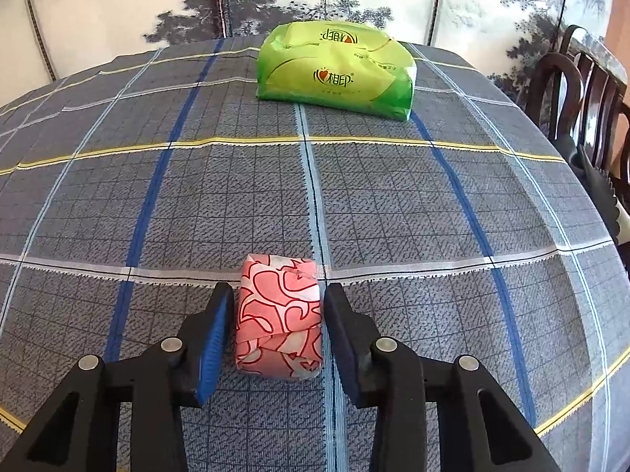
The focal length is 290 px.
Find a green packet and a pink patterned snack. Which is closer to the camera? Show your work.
Green packet: at (346, 65), depth ≈ 20.0 cm
Pink patterned snack: at (279, 315), depth ≈ 9.8 cm
Comparison: 9.8 < 20.0
Closer to the camera: pink patterned snack
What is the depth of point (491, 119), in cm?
23.6
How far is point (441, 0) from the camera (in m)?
0.443
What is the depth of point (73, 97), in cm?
30.7
